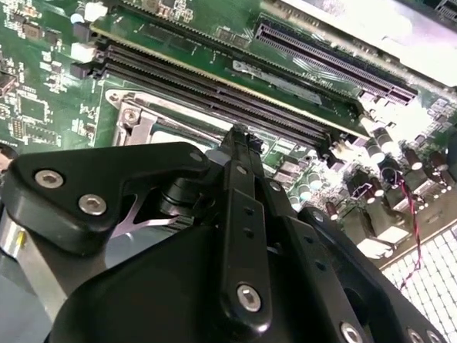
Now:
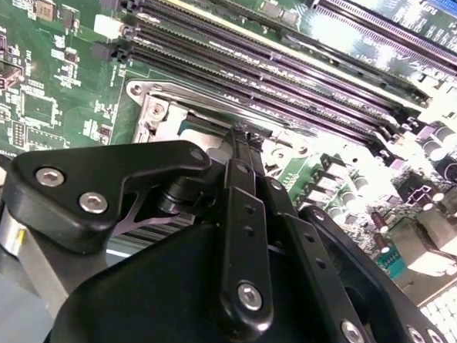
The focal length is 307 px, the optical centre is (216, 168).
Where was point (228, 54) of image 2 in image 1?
[189, 70]
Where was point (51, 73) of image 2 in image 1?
[41, 81]
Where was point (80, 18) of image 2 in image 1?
[62, 38]
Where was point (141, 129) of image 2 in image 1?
[119, 129]
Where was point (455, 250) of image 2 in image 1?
[390, 238]
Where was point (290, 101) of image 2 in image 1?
[246, 109]
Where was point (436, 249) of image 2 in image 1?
[375, 236]
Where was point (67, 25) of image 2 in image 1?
[51, 43]
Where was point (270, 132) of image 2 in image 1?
hidden
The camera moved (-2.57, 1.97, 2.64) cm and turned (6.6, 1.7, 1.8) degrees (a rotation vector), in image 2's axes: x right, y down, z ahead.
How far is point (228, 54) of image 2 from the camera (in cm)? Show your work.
Same point in image 1: (189, 70)
Lens distortion: small
Without the rotation = (189, 70) rotated by (-6.6, -1.7, -1.8) degrees = (178, 109)
Disparity in y = 109 − 54 = 55 px
Pixels from centre = 109 − 168 = -59 px
Depth = (focal length × move down − pixels from centre × move ahead) ÷ disparity = (307 × 1.97 − (-59) × 2.64) ÷ 55 = (604.79 − (-155.76)) ÷ 55 = 760.55 ÷ 55 = 13.8 cm
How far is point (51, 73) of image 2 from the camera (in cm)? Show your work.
Same point in image 1: (41, 81)
Lens distortion: small
Without the rotation = (41, 81) rotated by (-6.6, -1.7, -1.8) degrees = (31, 123)
Disparity in y = 123 − 73 = 50 px
Pixels from centre = 123 − 168 = -45 px
Depth = (focal length × move down − pixels from centre × move ahead) ÷ disparity = (307 × 1.97 − (-45) × 2.64) ÷ 50 = (604.79 − (-118.8)) ÷ 50 = 723.59 ÷ 50 = 14.5 cm
